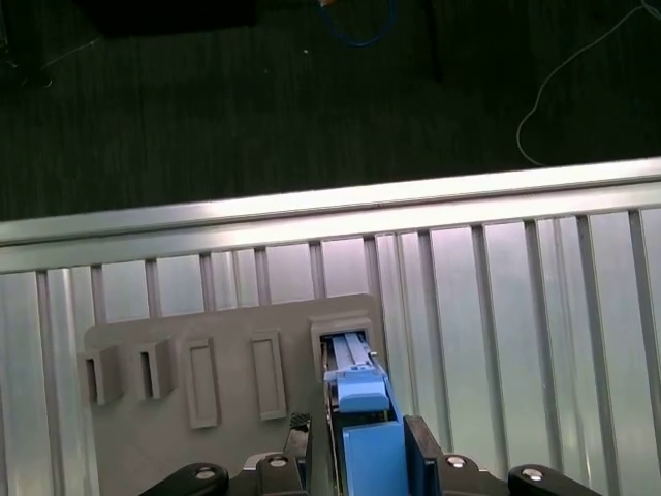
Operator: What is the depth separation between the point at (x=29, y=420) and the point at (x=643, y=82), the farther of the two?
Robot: Around 87.3 centimetres deeper.
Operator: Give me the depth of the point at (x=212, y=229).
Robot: Maybe 29.5 centimetres.
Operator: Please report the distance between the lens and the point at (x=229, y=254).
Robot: The camera is 29.4 centimetres from the point at (x=229, y=254).
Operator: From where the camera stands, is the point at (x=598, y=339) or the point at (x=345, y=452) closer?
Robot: It's the point at (x=345, y=452).
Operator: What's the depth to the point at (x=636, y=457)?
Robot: Roughly 29.6 centimetres from the viewpoint.
